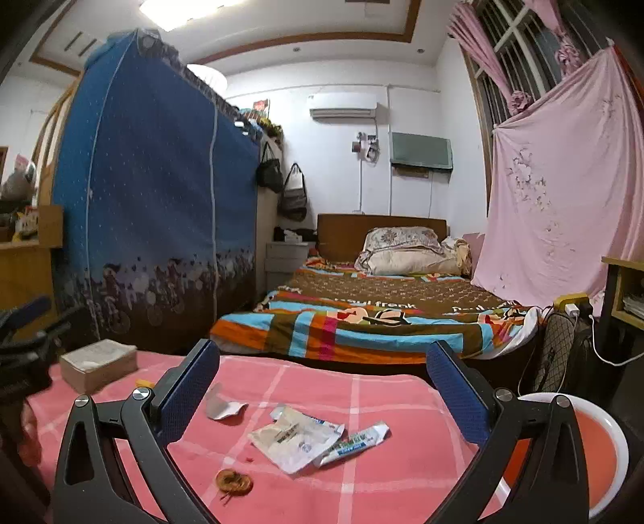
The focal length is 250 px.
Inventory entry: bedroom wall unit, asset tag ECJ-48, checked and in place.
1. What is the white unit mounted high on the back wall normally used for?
It is an air conditioner, used for cooling a room.
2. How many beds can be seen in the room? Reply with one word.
One
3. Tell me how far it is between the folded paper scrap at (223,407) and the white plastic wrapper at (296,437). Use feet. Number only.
0.3
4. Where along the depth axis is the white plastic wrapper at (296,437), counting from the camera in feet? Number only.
0.6
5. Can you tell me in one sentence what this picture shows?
A bedroom seen past a gripper's open jaws, with a pink checked cloth holding a few small items in front and a bed with a colourful striped cover behind it.
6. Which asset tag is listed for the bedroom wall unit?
The asset tag listed is ECJ-48.
